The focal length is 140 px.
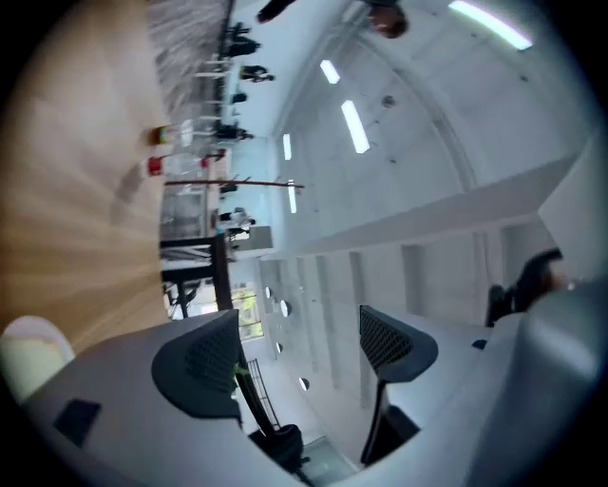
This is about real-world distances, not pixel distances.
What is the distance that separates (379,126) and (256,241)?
17.208ft

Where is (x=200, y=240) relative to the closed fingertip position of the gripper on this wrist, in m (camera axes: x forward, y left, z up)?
(0.505, 0.506, 0.059)

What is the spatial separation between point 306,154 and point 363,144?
154.23 inches

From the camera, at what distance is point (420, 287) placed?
2050 mm

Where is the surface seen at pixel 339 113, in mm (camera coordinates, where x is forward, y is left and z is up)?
(3289, -1060, 3710)

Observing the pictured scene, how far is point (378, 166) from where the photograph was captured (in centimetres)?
261.7

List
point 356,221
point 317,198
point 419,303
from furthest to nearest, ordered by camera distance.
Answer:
1. point 317,198
2. point 356,221
3. point 419,303

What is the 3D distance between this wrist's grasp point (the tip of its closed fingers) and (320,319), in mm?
5612

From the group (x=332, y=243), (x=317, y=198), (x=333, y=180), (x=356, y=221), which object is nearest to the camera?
(x=332, y=243)

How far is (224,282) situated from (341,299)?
4150 millimetres

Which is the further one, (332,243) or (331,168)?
(331,168)

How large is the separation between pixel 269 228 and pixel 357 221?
354.4 centimetres

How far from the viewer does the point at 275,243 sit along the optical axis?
5.770 metres

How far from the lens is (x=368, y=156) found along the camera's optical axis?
9.213 ft

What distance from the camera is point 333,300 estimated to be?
14.670 feet

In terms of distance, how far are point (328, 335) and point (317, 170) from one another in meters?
5.818

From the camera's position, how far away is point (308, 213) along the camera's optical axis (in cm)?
549.2

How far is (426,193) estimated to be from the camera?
1.864 metres

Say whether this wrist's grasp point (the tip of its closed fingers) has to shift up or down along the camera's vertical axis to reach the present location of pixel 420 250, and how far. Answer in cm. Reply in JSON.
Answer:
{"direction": "down", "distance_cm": 10.7}

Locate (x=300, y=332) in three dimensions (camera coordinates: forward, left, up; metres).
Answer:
(5.935, 0.112, -4.188)

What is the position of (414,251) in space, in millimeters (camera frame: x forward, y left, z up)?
(2148, -1958, -182)

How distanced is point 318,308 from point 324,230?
2.861 m

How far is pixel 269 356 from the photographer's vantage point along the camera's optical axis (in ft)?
23.969

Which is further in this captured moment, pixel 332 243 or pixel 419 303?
pixel 419 303

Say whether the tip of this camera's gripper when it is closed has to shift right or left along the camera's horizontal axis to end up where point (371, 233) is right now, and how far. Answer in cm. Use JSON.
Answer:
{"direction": "right", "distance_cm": 60.4}

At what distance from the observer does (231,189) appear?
4.915 metres

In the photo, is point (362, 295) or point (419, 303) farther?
point (362, 295)
